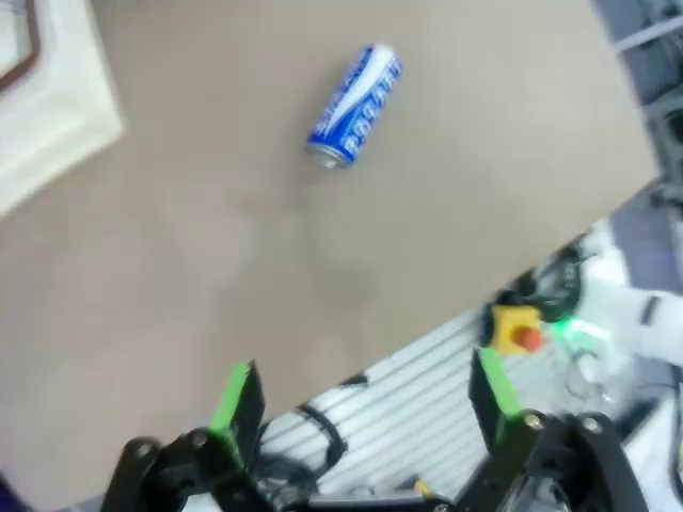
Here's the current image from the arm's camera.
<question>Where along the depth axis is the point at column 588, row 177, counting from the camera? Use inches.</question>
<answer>around 20 in</answer>
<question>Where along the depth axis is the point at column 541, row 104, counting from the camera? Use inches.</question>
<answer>around 19 in</answer>
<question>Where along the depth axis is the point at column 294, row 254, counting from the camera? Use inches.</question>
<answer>around 16 in</answer>
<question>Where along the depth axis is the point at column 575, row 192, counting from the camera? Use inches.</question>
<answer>around 20 in</answer>
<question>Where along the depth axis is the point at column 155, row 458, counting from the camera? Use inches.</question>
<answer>around 3 in</answer>
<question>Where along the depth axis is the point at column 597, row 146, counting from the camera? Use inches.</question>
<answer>around 20 in</answer>
